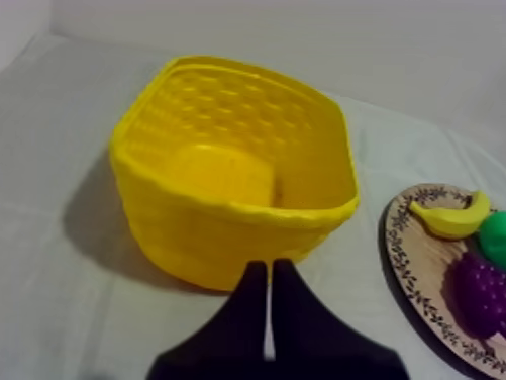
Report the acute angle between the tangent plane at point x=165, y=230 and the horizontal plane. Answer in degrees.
81
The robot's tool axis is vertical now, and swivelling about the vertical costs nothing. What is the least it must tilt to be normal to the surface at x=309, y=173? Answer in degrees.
75
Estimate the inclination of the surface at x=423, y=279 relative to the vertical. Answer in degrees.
83
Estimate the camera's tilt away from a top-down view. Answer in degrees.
51
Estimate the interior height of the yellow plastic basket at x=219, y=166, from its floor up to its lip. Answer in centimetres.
11.1
